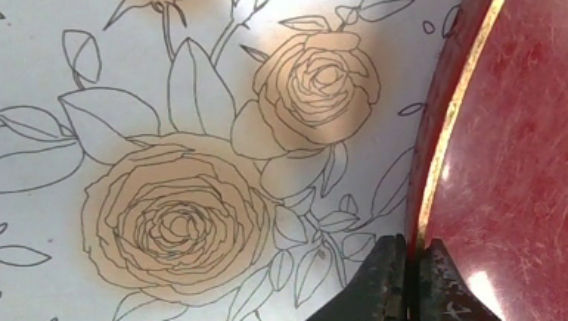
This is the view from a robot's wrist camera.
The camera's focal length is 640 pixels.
### How far apart, point to point, are the spot at pixel (121, 58) and the spot at pixel (521, 28) in inches?
I get 3.2 in.

### How far from the spot at pixel (555, 74) is the spot at pixel (232, 55) in inches?
roughly 2.9 in

### How far do you reckon the spot at pixel (28, 24) is from the spot at pixel (502, 261) in inches?
approx 4.6 in

